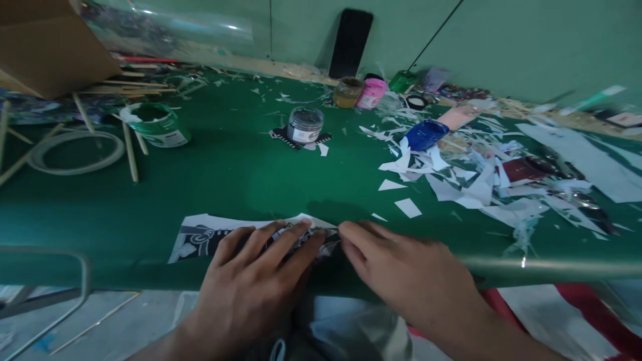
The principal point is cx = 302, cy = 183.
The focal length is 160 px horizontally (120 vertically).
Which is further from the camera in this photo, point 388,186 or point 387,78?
point 387,78

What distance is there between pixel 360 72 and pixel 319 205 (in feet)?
1.804

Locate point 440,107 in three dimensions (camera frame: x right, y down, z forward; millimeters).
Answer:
(362, -265, 428)

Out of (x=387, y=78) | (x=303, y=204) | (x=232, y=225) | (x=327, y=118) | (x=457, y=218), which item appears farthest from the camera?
(x=387, y=78)

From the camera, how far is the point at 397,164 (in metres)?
0.276

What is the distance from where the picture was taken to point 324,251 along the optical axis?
0.187 metres

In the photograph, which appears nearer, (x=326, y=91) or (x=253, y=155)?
(x=253, y=155)

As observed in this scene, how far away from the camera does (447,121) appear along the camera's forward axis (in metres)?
0.368

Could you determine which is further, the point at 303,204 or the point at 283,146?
the point at 283,146

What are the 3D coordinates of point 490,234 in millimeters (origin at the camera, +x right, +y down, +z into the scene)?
(269, 97, 233)

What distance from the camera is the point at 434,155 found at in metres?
0.288

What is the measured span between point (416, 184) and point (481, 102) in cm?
46.4

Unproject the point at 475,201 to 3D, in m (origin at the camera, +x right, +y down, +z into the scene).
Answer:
(0.262, 0.036, 0.247)

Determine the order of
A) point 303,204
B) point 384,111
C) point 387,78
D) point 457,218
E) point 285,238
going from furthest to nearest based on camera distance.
point 387,78, point 384,111, point 457,218, point 303,204, point 285,238

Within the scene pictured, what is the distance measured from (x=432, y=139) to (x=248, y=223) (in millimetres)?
350

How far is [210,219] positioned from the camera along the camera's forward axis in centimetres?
18.4

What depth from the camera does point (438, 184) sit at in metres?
0.271

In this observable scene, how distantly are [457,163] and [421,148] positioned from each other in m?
0.074

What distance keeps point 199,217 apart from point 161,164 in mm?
107

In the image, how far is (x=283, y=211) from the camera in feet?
0.673

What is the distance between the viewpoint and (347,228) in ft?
0.508

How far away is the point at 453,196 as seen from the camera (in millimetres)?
251

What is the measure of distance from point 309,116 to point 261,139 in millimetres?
91
